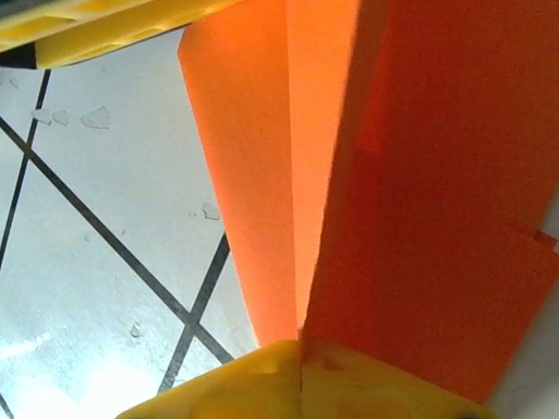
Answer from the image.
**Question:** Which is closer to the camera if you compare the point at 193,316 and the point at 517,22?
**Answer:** The point at 517,22 is nearer.

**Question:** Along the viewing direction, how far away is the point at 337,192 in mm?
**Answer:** Its depth is about 82mm.

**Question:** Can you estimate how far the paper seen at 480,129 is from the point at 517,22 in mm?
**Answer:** Straight line: 18mm.

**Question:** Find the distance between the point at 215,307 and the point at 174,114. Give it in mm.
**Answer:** Roughly 52mm in a straight line.

